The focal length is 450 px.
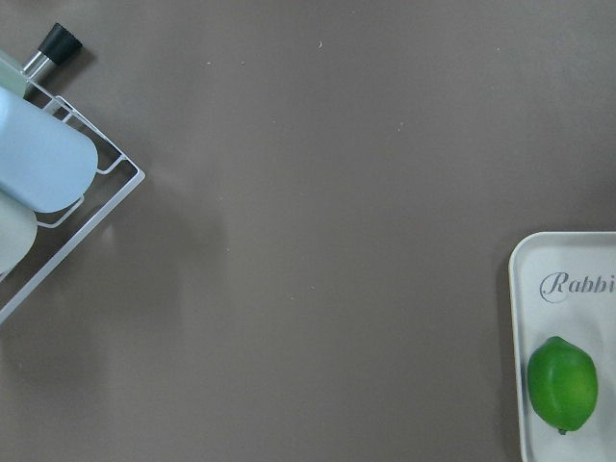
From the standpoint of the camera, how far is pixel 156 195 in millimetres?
446

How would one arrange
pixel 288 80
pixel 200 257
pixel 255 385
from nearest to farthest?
1. pixel 255 385
2. pixel 200 257
3. pixel 288 80

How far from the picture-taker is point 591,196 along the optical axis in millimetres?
416

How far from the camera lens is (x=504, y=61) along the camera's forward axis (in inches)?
17.69

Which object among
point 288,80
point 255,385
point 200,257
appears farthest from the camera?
point 288,80

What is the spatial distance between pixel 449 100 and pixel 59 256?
0.414 m

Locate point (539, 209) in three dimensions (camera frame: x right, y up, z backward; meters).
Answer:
(0.215, 0.023, -0.417)

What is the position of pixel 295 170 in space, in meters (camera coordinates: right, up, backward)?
(-0.012, 0.062, -0.441)

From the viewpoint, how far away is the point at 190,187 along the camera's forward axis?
0.446 metres

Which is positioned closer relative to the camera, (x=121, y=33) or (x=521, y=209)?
(x=521, y=209)

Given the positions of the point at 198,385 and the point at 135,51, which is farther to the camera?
the point at 135,51

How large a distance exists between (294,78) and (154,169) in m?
0.170

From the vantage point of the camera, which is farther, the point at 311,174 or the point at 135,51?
the point at 135,51

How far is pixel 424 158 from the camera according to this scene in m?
0.435

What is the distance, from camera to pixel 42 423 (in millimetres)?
409

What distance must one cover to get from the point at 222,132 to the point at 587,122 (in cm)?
35.7

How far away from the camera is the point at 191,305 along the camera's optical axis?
16.59 inches

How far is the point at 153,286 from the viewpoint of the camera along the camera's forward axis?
1.404ft

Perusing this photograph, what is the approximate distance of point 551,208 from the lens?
0.417 meters

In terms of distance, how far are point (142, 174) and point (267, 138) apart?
0.425ft

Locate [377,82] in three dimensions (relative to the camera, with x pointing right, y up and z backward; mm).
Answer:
(70, 154, -454)

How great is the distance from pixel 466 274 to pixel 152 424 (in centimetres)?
31.5

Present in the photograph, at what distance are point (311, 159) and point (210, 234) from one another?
12.3 cm
